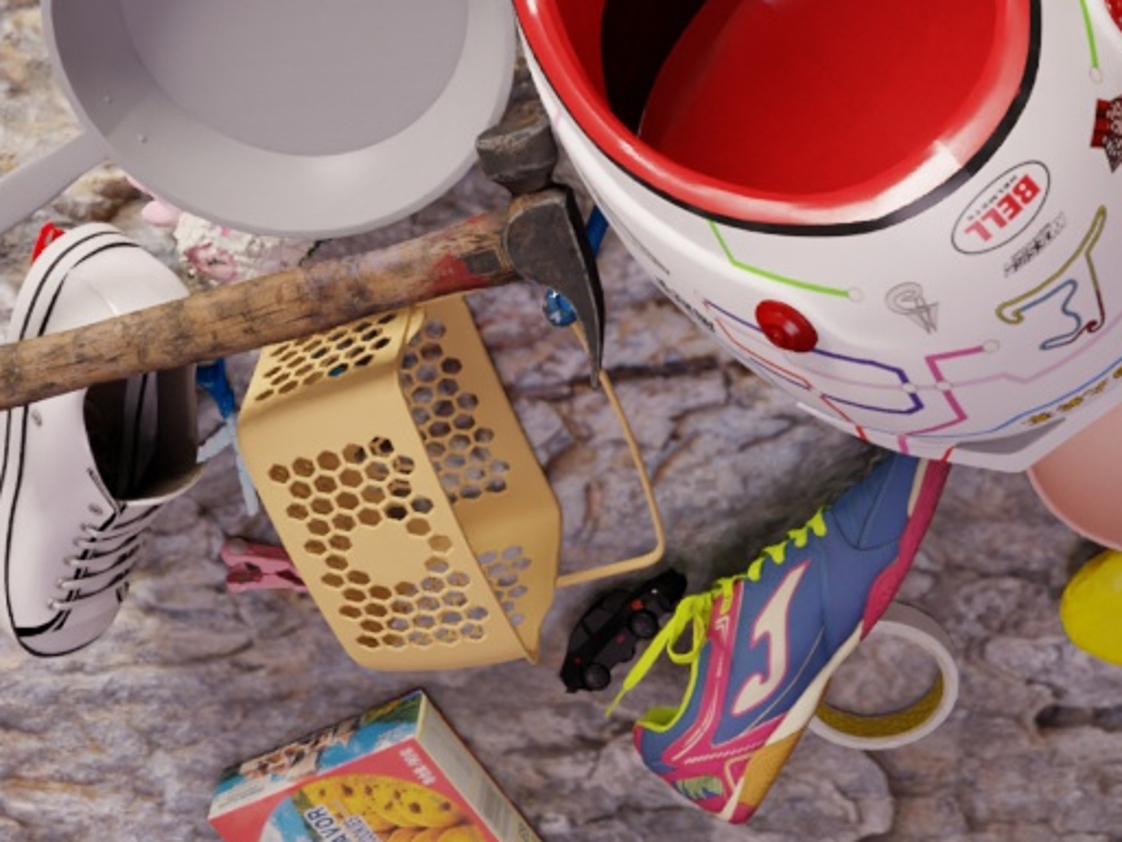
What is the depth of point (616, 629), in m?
1.071
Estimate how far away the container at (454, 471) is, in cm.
98.5
